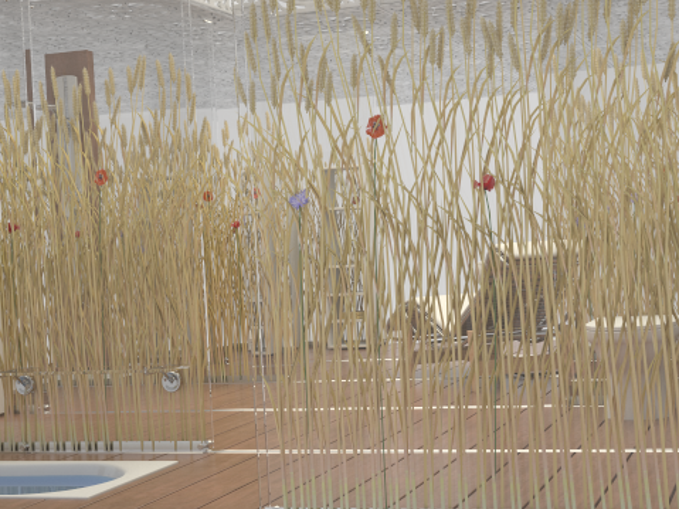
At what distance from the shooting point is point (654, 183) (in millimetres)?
3507

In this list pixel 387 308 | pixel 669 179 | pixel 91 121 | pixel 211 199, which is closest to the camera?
pixel 669 179

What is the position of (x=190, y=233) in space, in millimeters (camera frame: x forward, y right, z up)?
(5400, -634, 92)

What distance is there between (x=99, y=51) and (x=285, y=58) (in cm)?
189

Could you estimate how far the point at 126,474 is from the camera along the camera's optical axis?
4988 millimetres

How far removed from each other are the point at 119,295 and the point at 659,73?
9.31 feet

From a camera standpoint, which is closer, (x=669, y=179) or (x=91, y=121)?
(x=669, y=179)

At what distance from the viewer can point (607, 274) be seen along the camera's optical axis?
3559 millimetres

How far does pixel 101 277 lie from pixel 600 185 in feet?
8.84

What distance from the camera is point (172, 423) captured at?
5453 millimetres

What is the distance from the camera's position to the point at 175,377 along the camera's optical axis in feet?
17.8

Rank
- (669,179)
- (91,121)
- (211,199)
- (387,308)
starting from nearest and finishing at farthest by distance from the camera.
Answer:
(669,179), (387,308), (91,121), (211,199)

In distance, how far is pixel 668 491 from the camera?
3.52 metres

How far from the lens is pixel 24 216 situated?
18.6 feet

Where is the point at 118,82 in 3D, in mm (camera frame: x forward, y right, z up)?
(5500, -961, 748)

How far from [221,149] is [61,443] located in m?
2.91

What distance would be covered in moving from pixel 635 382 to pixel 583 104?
81cm

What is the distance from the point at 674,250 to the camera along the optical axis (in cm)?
349

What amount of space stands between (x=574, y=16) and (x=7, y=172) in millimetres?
3055

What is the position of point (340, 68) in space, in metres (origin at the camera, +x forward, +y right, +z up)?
(3.82, 0.00, 0.57)

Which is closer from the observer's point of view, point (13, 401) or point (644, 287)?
point (644, 287)

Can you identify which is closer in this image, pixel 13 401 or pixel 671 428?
pixel 671 428

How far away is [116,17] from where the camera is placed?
5.49 metres
